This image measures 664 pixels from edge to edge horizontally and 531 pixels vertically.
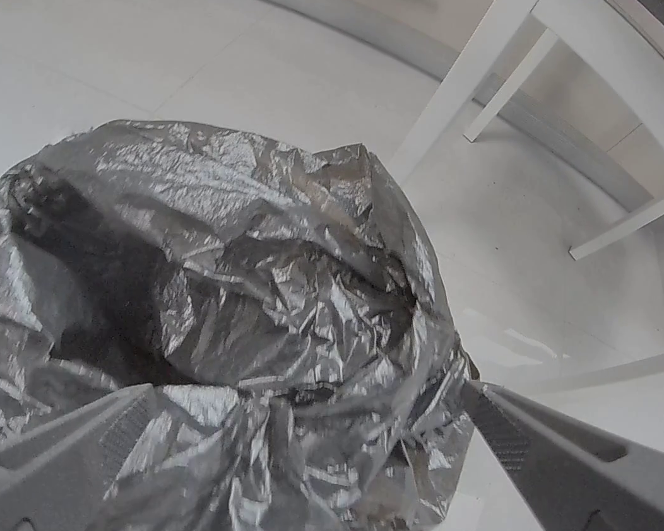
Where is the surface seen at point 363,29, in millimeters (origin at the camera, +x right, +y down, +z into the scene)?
(81, -540, 638)

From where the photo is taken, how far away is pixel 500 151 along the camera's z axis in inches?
25.50

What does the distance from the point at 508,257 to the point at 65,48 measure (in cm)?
93.4

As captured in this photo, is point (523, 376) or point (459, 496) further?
point (523, 376)

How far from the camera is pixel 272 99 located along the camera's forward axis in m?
0.516

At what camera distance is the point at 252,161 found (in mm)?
146

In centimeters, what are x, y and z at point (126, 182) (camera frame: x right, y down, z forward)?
(-9.0, -3.5, 12.4)

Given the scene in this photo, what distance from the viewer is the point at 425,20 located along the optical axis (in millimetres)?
534

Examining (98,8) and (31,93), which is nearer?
(31,93)

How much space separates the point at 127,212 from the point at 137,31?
65.0 centimetres

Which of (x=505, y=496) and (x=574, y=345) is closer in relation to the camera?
(x=505, y=496)

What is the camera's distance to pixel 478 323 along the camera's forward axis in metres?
0.479

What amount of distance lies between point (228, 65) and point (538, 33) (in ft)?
1.968

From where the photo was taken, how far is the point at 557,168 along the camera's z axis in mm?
702

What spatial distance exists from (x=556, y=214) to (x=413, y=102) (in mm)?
395

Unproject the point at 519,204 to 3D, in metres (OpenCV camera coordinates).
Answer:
(0.377, -0.114, 0.603)

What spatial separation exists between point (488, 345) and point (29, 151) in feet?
2.500

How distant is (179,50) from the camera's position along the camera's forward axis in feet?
1.643

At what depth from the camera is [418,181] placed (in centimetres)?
54.3

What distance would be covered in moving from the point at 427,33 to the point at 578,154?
0.493 m

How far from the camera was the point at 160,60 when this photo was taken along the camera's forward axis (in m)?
0.481
